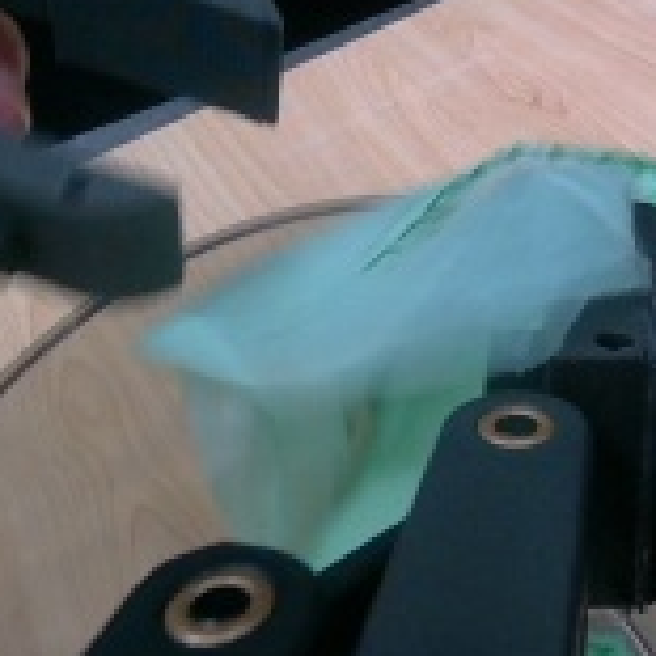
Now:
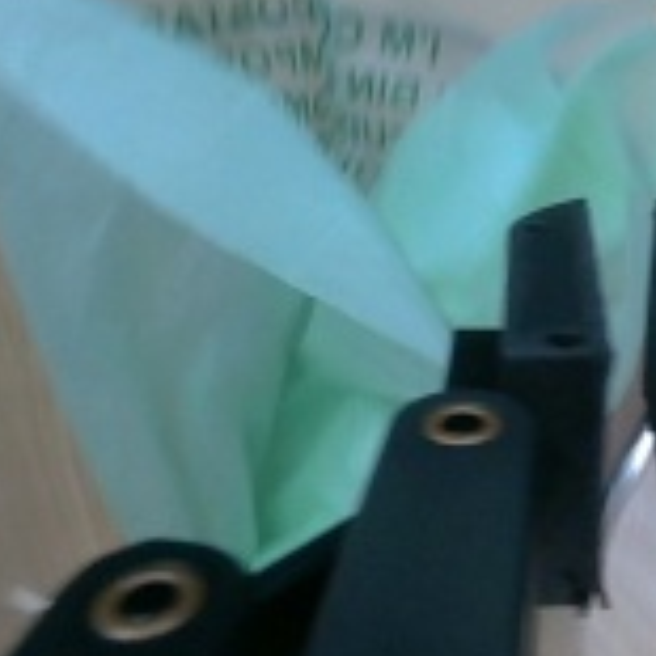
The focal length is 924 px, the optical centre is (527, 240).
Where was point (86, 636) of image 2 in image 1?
on the gripper
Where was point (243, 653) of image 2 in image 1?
on the gripper
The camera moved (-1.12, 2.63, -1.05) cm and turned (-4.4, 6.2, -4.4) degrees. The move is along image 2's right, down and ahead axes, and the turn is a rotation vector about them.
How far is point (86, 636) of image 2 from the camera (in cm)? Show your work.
Match in image 1: it moves with the camera, so can't triangulate
Estimated depth ≈ 5.1 cm
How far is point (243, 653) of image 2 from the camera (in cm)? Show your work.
Match in image 1: it moves with the camera, so can't triangulate
Estimated depth ≈ 5.3 cm
